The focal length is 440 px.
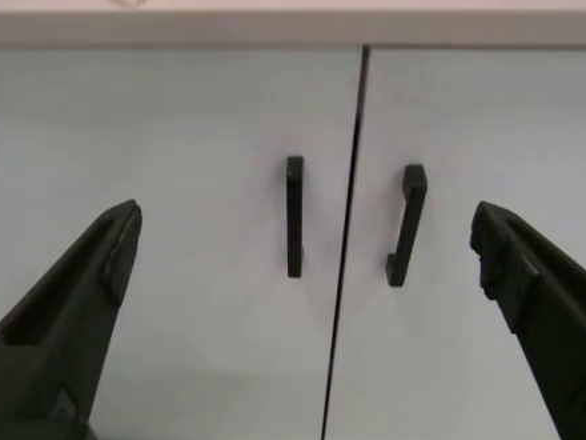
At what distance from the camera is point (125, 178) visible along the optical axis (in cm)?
29.2

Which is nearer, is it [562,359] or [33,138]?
[562,359]

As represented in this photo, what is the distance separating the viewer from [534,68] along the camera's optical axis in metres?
0.237

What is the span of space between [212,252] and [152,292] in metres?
0.077

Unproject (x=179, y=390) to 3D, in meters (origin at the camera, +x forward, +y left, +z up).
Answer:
(0.458, 0.122, -0.182)

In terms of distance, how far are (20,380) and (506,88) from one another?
0.260 meters

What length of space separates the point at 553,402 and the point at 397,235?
224 mm

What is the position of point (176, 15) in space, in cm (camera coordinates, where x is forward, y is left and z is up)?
(22.4, 6.1, 10.6)

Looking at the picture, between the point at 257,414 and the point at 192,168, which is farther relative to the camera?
the point at 257,414

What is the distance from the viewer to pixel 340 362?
1.341ft

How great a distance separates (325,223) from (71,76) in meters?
0.185

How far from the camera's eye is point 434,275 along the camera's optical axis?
0.334 meters

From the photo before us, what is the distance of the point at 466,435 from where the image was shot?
481 millimetres

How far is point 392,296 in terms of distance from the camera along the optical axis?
13.80 inches

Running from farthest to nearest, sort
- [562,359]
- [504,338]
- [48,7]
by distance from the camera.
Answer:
[504,338]
[48,7]
[562,359]

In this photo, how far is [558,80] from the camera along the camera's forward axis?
0.788 feet

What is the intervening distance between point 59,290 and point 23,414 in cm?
2.9

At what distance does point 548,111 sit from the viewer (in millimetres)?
252

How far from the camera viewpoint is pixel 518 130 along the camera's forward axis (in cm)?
26.0

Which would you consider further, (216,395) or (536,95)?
(216,395)

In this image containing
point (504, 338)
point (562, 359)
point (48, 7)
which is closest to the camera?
point (562, 359)

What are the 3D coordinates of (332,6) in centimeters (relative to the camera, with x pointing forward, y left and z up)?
(21.9, -2.0, 10.8)

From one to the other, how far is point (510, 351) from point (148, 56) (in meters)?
0.374
